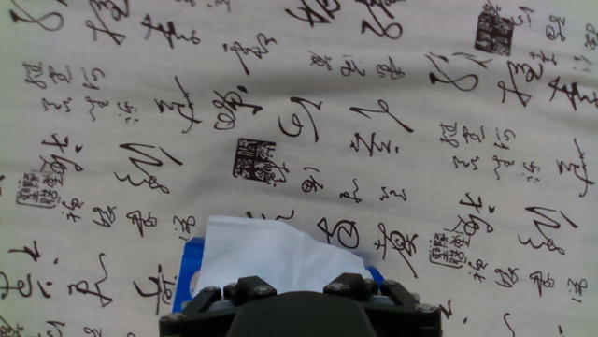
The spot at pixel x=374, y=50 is 0 cm above the table.
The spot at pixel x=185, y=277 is 5 cm above the table.
